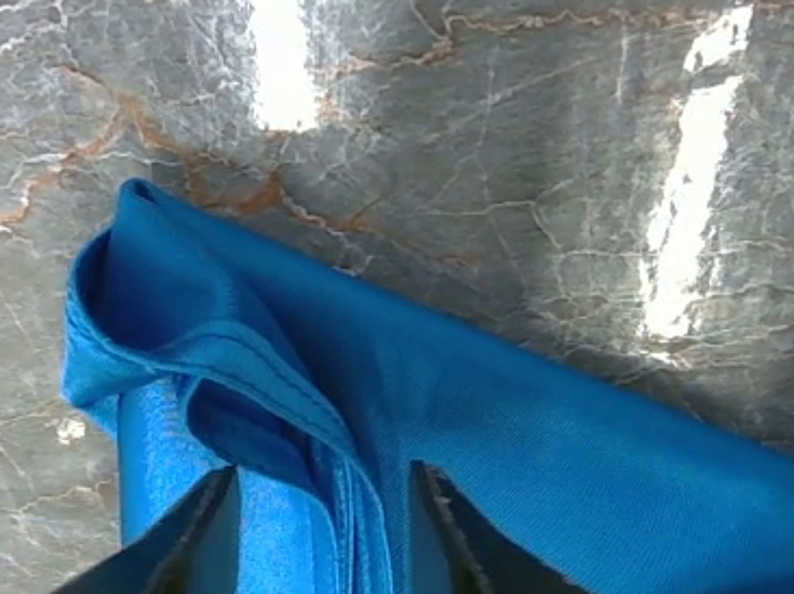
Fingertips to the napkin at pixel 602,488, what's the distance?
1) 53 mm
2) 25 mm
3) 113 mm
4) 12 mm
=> 1
